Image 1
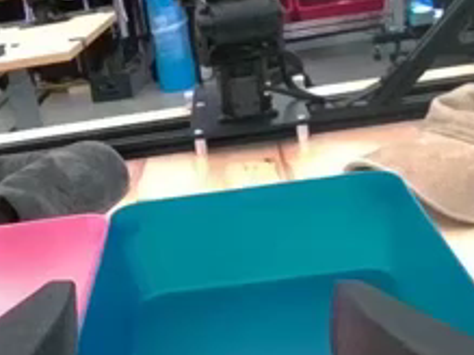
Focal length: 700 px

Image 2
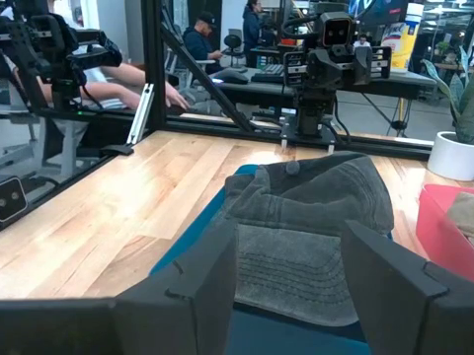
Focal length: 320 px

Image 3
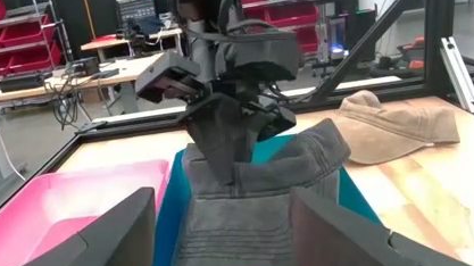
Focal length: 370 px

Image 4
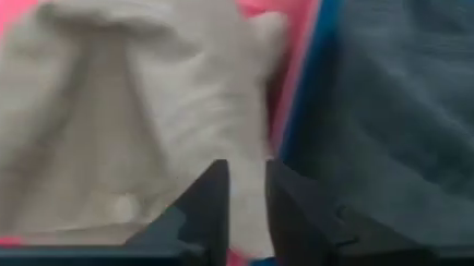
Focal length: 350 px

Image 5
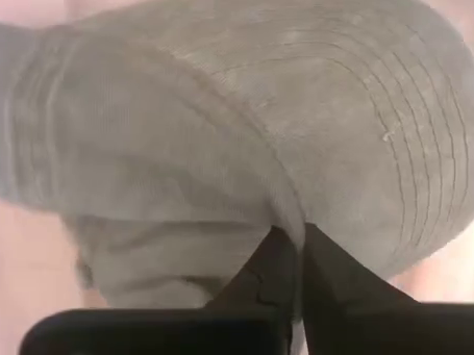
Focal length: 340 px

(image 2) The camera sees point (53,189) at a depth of 49.1 centimeters.
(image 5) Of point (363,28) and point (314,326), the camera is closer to point (314,326).
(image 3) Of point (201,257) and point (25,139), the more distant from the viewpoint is point (25,139).
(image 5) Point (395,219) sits 15.0 centimeters from the camera.
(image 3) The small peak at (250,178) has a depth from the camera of 33.3 centimeters.
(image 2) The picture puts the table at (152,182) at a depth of 52.9 centimeters.
